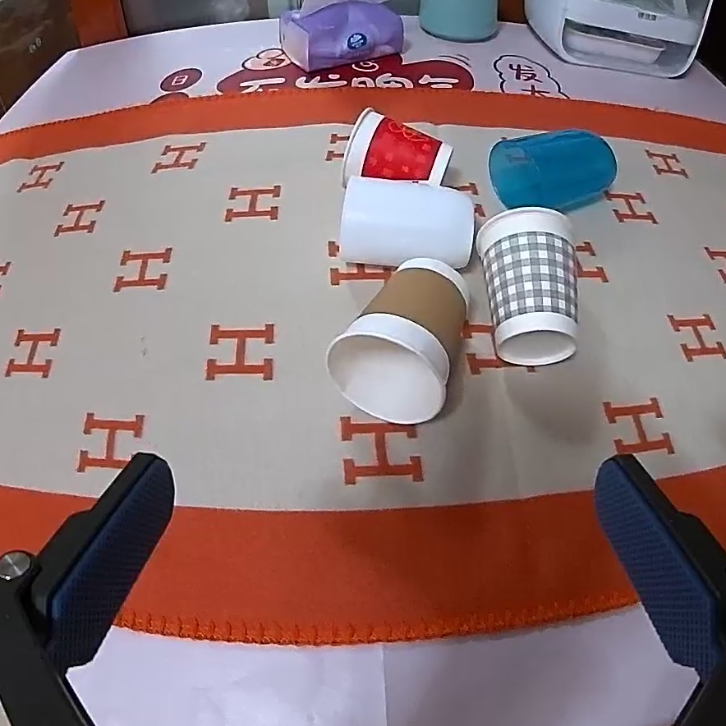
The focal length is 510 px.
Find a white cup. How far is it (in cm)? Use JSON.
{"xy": [392, 224], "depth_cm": 34.3}
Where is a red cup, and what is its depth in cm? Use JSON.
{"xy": [383, 146], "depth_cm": 38.0}
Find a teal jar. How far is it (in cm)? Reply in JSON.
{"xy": [457, 2], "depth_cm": 59.2}
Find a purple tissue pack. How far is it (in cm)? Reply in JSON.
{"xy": [347, 31], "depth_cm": 55.1}
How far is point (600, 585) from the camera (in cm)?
24.4
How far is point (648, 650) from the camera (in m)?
0.22
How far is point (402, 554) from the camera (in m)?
0.26
